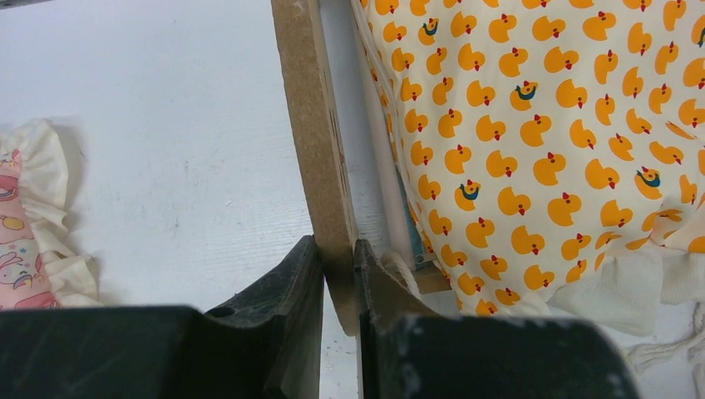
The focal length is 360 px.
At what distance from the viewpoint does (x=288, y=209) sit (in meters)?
0.373

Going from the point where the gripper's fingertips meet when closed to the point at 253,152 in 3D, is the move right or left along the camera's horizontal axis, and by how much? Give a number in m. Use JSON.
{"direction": "left", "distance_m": 0.098}

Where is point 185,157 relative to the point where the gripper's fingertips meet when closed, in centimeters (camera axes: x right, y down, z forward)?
(-17.2, -6.7, 23.5)

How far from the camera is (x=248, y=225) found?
0.373m

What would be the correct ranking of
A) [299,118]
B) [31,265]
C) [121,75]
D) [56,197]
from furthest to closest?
1. [121,75]
2. [56,197]
3. [31,265]
4. [299,118]

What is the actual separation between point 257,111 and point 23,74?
10.87 inches

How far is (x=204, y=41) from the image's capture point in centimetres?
40.0

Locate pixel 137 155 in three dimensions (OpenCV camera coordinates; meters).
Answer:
(-0.231, -0.052, 0.387)

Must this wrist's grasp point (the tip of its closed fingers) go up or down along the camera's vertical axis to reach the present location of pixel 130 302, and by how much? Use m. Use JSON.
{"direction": "down", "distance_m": 0.085}

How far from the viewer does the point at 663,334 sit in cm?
34.0

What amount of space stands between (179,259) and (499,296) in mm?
308

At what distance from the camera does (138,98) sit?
396 millimetres

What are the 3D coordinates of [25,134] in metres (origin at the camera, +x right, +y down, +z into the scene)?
(-0.331, -0.071, 0.362)

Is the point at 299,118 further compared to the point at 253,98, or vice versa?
the point at 253,98

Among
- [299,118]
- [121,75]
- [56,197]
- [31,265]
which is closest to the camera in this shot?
[299,118]

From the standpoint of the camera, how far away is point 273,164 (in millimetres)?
379

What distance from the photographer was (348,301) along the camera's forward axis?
131 mm

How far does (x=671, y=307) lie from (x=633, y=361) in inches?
2.48

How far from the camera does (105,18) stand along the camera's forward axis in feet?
1.344

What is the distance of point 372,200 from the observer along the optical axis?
1.125 ft

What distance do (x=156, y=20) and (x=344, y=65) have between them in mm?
237

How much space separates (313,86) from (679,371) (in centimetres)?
43.9

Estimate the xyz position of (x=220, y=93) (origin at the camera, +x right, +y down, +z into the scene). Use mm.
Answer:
(-142, -121, 392)

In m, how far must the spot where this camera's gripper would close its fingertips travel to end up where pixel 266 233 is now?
0.236

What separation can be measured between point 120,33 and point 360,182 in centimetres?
32.9

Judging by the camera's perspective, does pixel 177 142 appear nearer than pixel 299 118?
No
